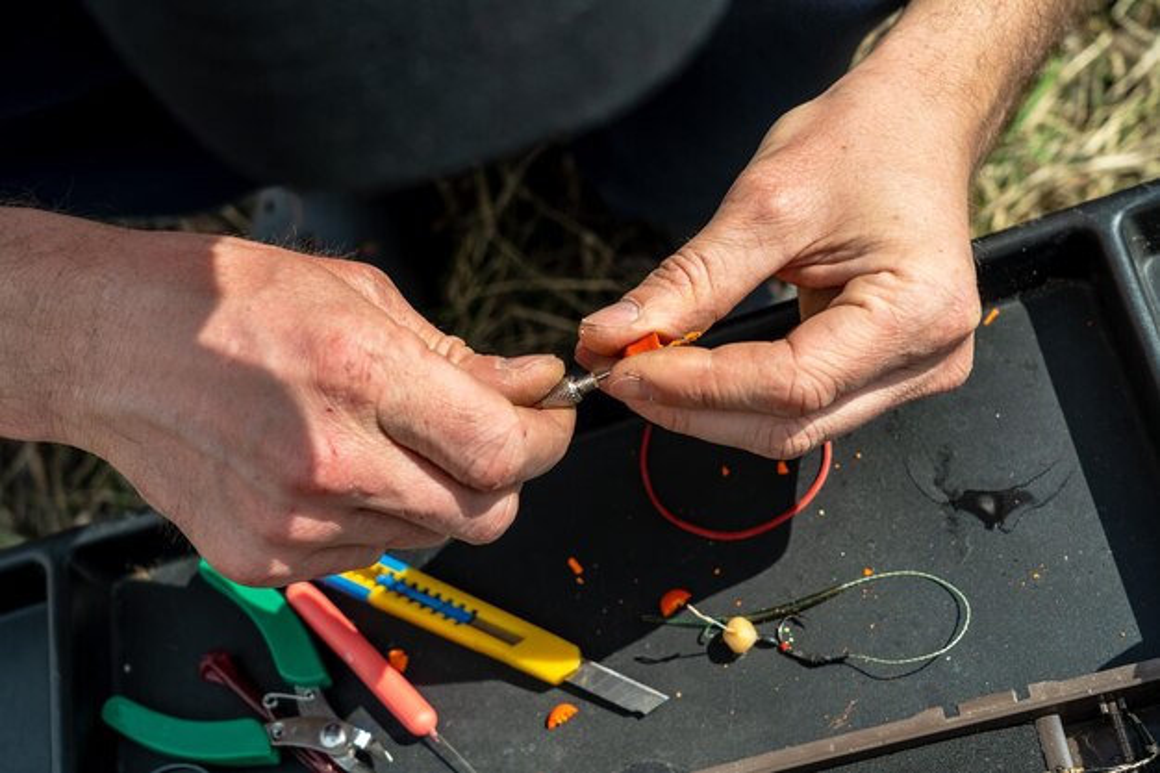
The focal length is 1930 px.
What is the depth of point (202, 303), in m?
0.645
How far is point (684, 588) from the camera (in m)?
0.727
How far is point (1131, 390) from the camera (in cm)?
72.2
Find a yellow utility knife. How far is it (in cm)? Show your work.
Pixel: (490, 633)
Endpoints: (327, 577), (660, 703)
Apparent span = sqrt((660 - 327)^2 + (703 - 577)^2) = 356 px
Actual span: about 13.5 cm
Distance = focal length * actual span / apparent span = 1930 * 13.5 / 356 = 73.2 cm
